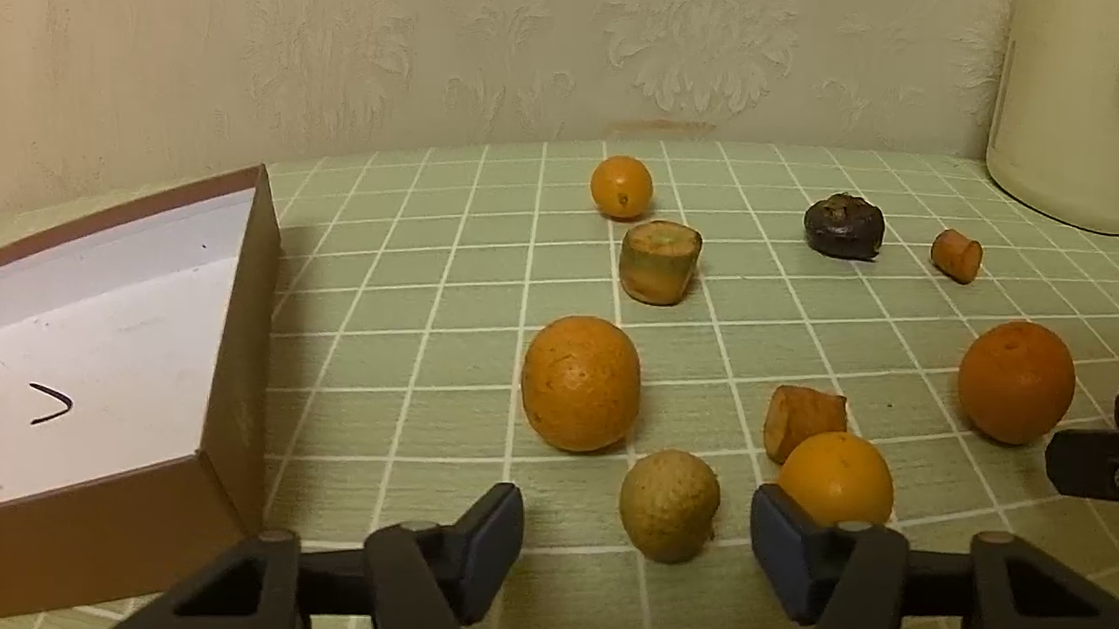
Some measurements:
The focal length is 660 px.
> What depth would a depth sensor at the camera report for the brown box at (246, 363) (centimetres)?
~18.5 cm
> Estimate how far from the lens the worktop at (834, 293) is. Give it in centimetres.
~27.9 cm
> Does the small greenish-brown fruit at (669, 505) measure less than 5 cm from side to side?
yes
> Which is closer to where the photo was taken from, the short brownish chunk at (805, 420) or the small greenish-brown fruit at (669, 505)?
the small greenish-brown fruit
